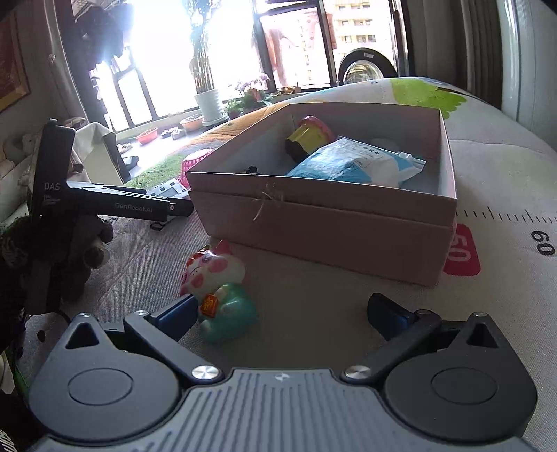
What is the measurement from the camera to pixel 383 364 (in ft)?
0.189

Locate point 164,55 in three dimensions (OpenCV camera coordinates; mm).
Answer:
(-1521, -2307, 2477)

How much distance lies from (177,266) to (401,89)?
1.768ft

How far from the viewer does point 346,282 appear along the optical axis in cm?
16.9

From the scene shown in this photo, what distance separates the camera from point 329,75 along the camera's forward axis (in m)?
2.184

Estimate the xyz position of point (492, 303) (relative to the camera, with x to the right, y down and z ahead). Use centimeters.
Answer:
(13.7, 4.5, 12.4)

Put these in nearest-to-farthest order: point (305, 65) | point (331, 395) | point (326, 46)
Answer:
point (331, 395) → point (326, 46) → point (305, 65)

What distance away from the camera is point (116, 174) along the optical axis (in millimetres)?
1452

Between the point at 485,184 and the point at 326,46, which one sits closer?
the point at 485,184

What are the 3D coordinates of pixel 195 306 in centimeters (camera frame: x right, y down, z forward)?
(-4.7, 3.8, 12.9)

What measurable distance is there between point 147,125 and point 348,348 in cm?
413.9

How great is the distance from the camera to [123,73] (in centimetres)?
275.0

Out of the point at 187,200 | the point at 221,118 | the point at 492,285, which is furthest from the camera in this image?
the point at 221,118

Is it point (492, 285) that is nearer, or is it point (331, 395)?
point (331, 395)

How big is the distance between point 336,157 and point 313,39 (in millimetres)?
2642

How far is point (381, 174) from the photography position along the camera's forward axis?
195mm

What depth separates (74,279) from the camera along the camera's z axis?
19.9 centimetres

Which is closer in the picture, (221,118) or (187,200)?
(187,200)

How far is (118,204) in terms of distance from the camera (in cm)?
18.8

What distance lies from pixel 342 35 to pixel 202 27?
4.798ft

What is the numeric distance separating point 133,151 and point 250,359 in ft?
11.600

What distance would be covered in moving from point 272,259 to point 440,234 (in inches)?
4.84

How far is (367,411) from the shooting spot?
41 mm
